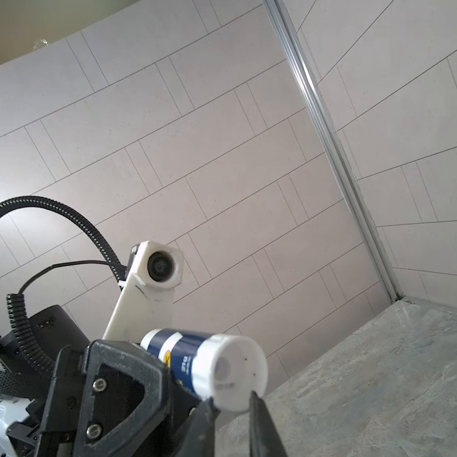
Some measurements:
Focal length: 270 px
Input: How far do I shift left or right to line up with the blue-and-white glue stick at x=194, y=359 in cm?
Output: 1.4cm to the left.
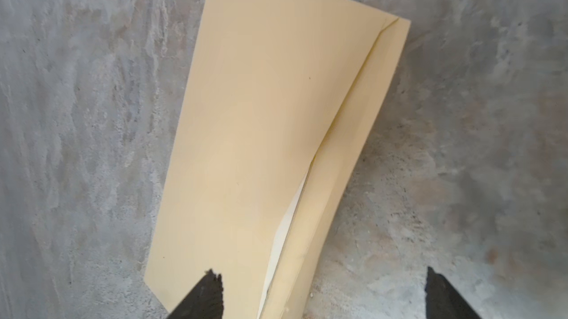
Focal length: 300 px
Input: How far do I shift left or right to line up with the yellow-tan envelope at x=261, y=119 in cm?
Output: 3.0cm to the left.
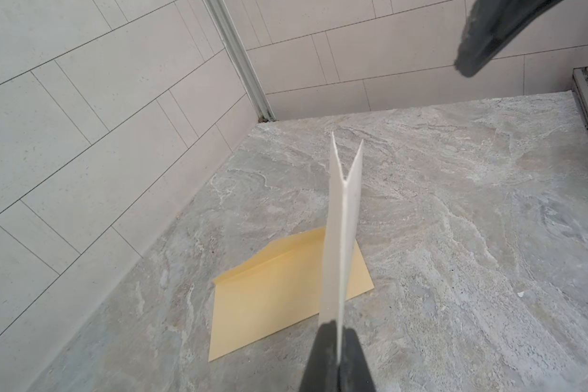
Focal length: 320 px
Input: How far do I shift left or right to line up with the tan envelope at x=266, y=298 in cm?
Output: 8.4cm to the left.
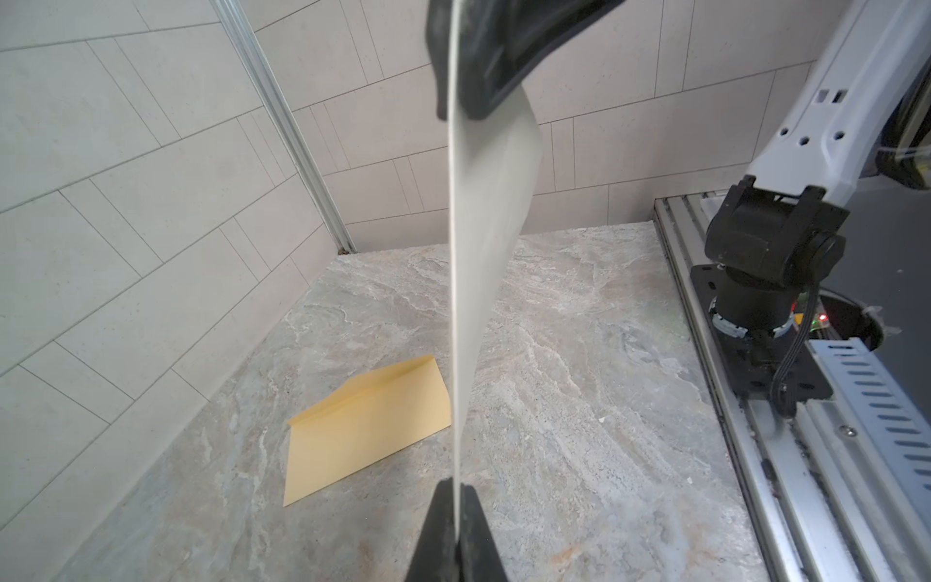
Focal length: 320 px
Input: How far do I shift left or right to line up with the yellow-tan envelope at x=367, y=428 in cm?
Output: 10.3cm to the left.
